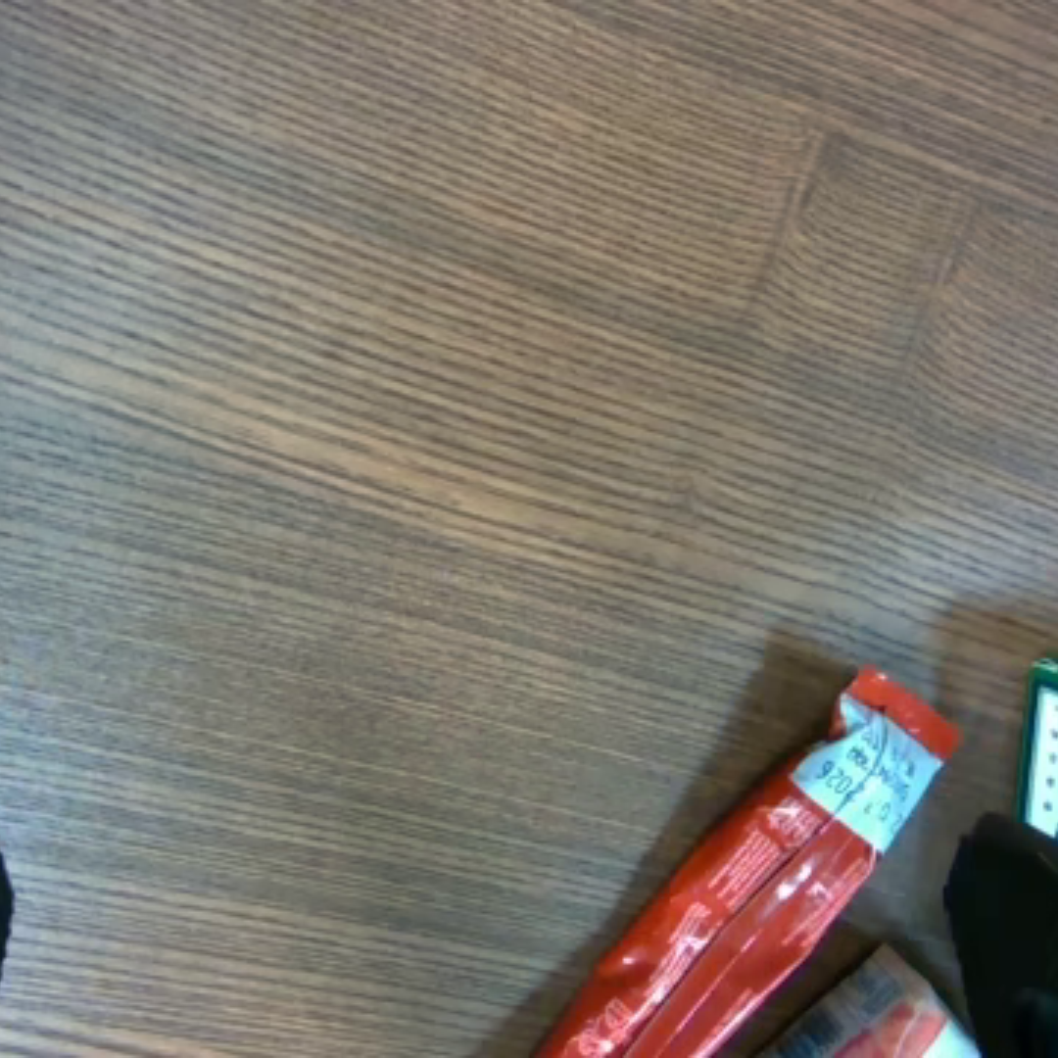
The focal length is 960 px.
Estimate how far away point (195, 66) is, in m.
0.17
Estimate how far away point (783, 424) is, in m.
0.20
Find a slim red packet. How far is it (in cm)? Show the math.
Position in the image: (721, 938)
Edges: (698, 850), (812, 947)
Size in the image = √((812 - 698)² + (947 - 850)²) = 150 px
Physical size ≈ 3.0 cm
Depth = focal length · physical size / size in the image = 960 · 3.0 / 150 = 19.2 cm
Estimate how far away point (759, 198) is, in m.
0.19
